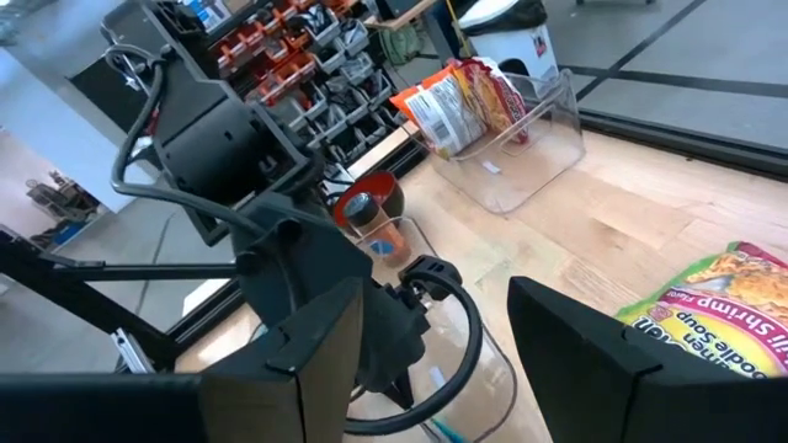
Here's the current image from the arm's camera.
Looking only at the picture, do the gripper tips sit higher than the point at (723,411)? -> yes
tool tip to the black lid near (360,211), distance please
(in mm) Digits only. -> 393
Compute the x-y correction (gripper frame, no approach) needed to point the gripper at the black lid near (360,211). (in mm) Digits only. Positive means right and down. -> (-56, 104)
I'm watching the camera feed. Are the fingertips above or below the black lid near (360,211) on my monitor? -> below
